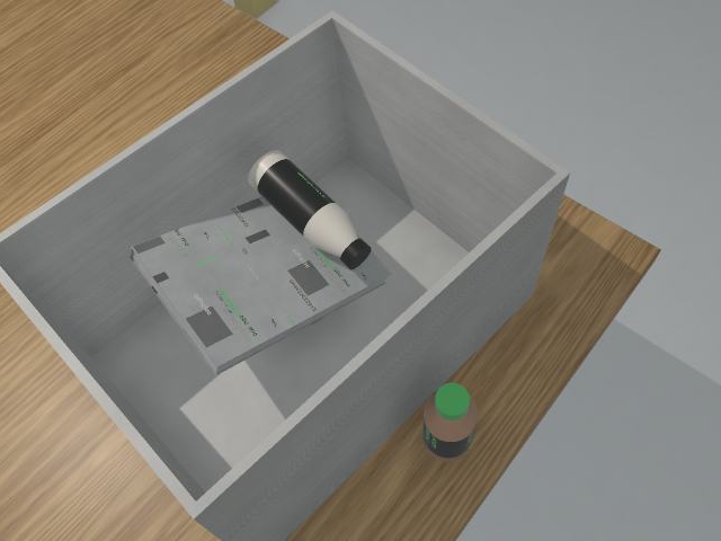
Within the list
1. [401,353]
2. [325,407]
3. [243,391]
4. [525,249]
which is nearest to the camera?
[325,407]

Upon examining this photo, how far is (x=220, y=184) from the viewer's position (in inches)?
29.50

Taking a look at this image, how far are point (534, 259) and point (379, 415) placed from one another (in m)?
0.216

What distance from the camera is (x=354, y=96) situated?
78.1 centimetres

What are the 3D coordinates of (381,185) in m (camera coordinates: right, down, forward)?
(0.026, -0.105, 0.871)

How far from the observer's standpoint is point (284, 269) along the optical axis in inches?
27.16

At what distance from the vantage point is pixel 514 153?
62.4 centimetres

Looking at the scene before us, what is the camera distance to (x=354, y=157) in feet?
2.899

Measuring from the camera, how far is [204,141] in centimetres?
69.2

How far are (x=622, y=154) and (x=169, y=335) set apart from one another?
4.519 feet

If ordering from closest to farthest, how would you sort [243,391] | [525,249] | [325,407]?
[325,407] < [525,249] < [243,391]

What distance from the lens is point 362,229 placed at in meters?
0.840

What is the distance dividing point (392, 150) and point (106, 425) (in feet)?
1.389

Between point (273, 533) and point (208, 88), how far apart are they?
2.002ft

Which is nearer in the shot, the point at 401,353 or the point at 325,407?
the point at 325,407

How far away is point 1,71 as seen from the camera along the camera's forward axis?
1018mm

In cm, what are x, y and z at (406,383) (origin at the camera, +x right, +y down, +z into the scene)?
(4.1, 10.2, 63.5)

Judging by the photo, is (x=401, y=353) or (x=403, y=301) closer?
(x=401, y=353)

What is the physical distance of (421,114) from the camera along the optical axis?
69.9 centimetres

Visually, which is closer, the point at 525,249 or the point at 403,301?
the point at 525,249

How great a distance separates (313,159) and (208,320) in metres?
0.287

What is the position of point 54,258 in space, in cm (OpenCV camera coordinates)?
(-27.6, -1.1, 64.9)

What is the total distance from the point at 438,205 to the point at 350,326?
0.168 m
